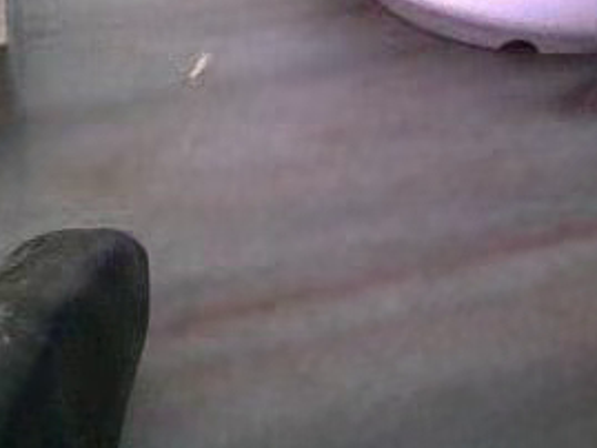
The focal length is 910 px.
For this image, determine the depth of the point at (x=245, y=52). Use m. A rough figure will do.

It's 0.17 m away.

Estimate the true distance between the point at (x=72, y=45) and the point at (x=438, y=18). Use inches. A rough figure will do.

Straight line: 3 in.

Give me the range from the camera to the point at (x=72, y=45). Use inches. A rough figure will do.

6 in.

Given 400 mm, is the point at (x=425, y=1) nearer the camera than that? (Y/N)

Y

